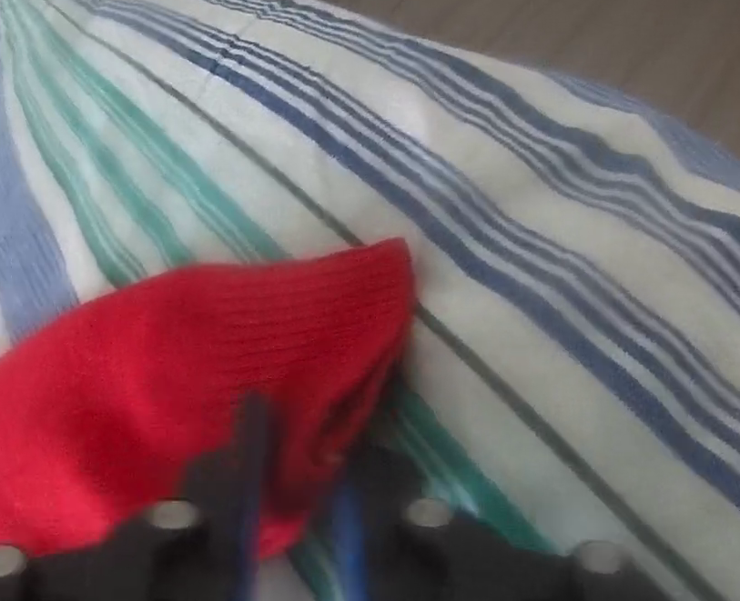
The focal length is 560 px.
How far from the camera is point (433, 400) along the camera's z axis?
0.383ft

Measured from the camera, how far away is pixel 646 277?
0.105 meters

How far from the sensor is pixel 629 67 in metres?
0.648

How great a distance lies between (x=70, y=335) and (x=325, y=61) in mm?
113

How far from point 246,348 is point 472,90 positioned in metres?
0.089

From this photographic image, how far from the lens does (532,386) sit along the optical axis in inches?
4.23

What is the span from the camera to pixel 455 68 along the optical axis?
0.476 feet

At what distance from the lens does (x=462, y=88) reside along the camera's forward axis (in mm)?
142

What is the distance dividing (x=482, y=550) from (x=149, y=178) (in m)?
0.168

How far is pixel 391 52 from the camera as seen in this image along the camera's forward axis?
0.154 meters

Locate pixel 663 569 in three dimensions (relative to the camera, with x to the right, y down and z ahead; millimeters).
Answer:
(54, 48, 82)

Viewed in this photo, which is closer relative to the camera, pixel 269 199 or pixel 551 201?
pixel 551 201

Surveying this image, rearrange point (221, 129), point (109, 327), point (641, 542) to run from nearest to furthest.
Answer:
point (641, 542), point (109, 327), point (221, 129)

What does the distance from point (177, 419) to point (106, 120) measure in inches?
6.39

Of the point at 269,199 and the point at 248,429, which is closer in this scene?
the point at 248,429

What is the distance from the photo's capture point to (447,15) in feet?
2.769

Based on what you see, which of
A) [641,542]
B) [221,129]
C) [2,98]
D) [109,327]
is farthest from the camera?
[2,98]

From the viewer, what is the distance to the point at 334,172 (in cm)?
14.8

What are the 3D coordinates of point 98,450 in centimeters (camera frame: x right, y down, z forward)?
(-7.0, 4.1, 13.2)

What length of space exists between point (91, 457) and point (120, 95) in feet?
0.554

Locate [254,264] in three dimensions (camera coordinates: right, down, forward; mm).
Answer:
(-31, -10, 149)

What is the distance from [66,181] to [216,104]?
0.315ft

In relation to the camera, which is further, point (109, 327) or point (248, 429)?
point (109, 327)
